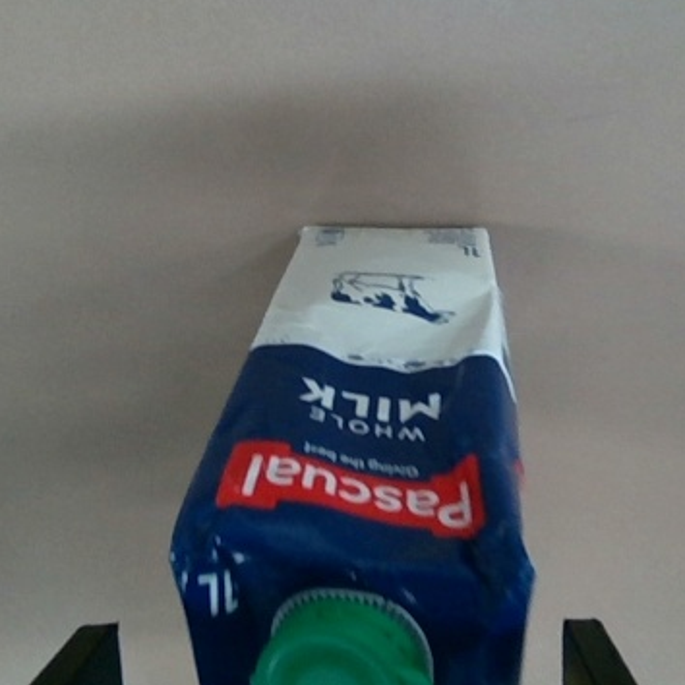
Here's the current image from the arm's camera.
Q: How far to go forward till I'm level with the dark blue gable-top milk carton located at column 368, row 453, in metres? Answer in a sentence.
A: Along the tool axis, the dark blue gable-top milk carton located at column 368, row 453 sits beyond the tool tip by 0.015 metres.
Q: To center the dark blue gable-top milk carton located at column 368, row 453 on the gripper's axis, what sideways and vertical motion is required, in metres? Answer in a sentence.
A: Aligning the claw with the dark blue gable-top milk carton located at column 368, row 453 in the gripper's frame takes 0.006 metres right and 0.037 metres up.
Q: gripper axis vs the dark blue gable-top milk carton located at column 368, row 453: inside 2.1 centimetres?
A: Nope
